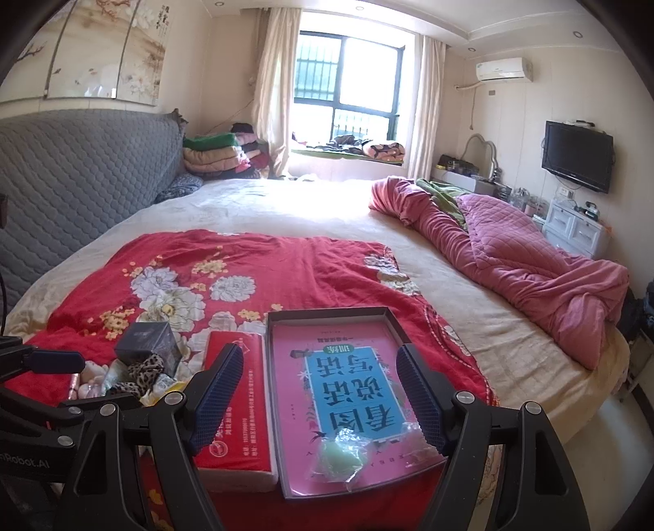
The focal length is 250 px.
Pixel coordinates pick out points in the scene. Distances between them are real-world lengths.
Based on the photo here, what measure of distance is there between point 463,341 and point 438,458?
10.68 inches

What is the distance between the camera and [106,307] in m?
0.391

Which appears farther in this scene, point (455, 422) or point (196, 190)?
point (196, 190)

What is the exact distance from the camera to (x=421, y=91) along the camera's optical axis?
7.376ft

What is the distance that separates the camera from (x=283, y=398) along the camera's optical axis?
30.5 centimetres

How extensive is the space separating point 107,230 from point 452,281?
132.9cm

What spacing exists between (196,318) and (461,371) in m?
0.474

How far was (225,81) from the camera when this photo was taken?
204.7 cm

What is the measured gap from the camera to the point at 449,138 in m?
2.693

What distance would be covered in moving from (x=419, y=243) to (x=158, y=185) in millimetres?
1468

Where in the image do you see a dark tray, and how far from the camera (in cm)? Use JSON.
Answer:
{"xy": [327, 311], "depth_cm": 44.1}

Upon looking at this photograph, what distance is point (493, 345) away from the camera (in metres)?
0.417

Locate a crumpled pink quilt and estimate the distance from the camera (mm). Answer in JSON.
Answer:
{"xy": [531, 261], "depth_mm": 590}

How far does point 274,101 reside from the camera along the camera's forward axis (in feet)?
7.107

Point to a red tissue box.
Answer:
(232,408)

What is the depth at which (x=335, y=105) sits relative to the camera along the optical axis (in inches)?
117.18

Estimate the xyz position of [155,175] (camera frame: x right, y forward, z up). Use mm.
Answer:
(-990, 1164, 619)

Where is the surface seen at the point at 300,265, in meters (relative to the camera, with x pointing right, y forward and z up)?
(-0.056, 0.645, 0.036)

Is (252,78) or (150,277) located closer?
(150,277)

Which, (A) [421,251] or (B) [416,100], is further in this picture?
(B) [416,100]
